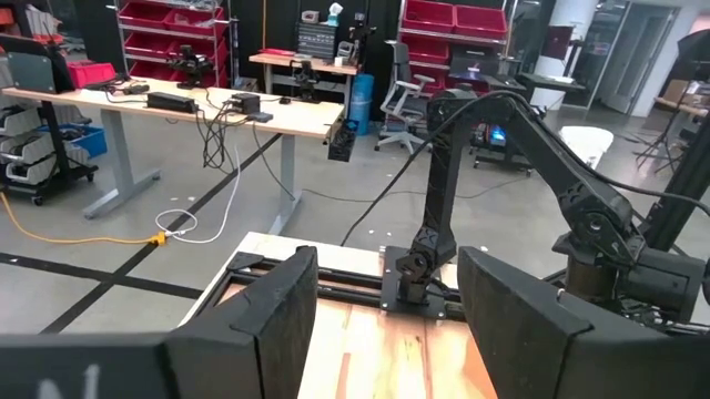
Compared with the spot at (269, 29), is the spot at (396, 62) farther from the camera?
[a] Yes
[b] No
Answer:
[b]
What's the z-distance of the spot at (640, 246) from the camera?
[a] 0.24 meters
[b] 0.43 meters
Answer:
[b]
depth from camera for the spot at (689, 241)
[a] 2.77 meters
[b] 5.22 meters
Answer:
[a]
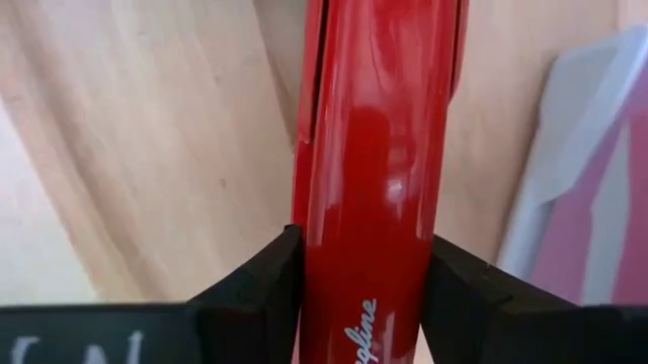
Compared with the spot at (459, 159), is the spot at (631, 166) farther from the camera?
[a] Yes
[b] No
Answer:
[b]
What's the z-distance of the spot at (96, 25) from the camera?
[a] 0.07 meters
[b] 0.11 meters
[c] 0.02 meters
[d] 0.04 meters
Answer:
[b]
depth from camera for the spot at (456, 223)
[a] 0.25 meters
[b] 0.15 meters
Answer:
[b]
